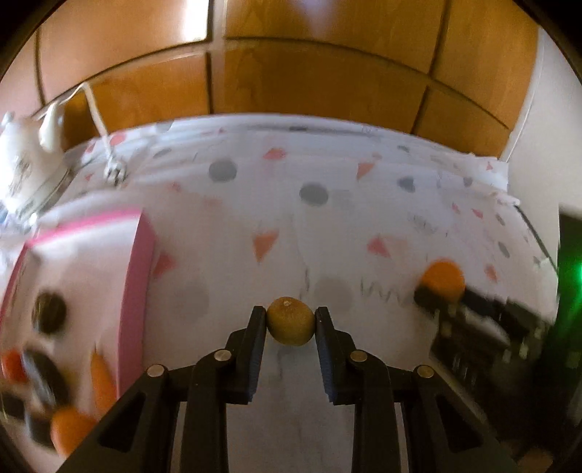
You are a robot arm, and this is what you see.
Prompt: depth of the bench at pixel (x=327, y=225) relative to the small brownish-yellow fruit at pixel (x=290, y=320), how much more
Measure in centimetres.
Response: 9.4 cm

Prompt: What distance separates the pink-edged box at pixel (x=136, y=291) from the small brownish-yellow fruit at pixel (x=290, y=320) (centimetres)?
Response: 9.9 cm

Prompt: How far would I have to move to get from the bench at pixel (x=327, y=225) to the surface at (x=154, y=144) in a straight line (centimetres)?
Response: 29.6 cm

Prompt: Find the distance between the pink-edged box at pixel (x=136, y=291) and the camera. Measure in centimetres.
Response: 11.8 cm

